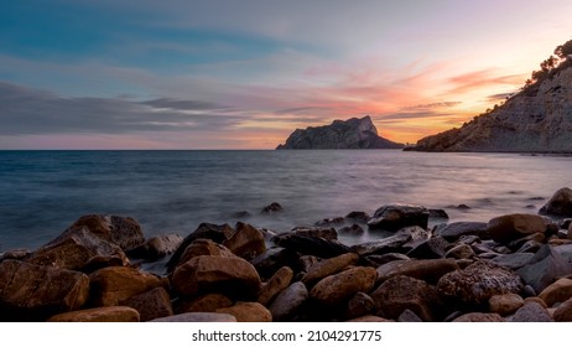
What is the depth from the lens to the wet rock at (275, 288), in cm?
339.3
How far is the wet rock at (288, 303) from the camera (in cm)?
315.6
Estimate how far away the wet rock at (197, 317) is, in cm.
225.4
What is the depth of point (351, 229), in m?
7.451
